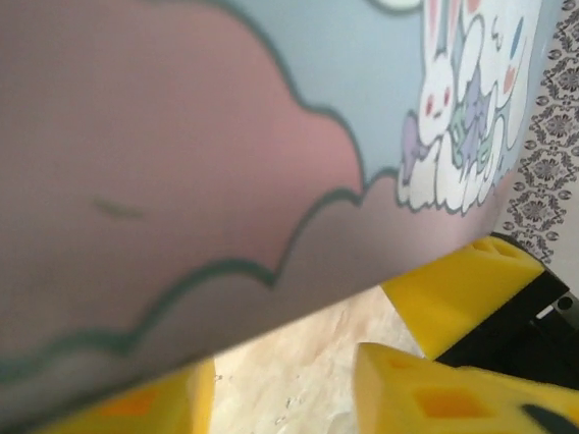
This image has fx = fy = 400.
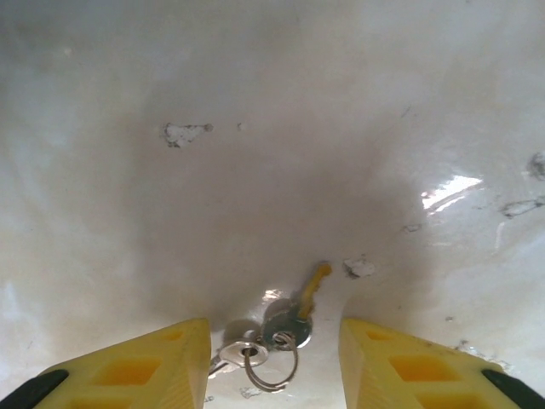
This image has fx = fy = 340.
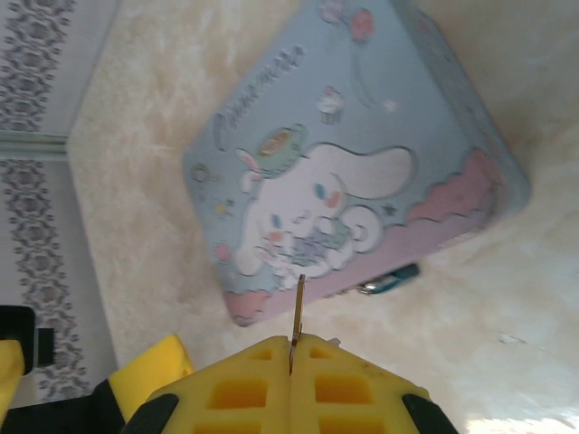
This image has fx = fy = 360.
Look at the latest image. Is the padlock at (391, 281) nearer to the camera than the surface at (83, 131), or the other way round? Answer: The padlock at (391, 281)
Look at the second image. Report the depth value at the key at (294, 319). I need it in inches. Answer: 3.6 inches
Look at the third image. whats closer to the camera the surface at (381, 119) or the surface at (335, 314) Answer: The surface at (381, 119)
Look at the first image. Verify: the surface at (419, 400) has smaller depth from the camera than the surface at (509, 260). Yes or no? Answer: Yes
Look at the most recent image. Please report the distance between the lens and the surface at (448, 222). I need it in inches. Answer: 5.1 inches
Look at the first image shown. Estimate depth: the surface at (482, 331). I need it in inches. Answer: 6.3 inches
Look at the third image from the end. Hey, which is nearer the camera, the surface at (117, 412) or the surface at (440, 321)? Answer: The surface at (117, 412)
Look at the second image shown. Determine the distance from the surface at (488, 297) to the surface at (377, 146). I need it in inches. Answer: 1.9 inches
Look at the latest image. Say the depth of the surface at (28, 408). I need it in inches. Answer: 7.2 inches
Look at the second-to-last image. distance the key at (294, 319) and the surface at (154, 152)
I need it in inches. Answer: 2.2 inches
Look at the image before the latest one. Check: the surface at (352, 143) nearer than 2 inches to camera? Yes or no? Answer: No
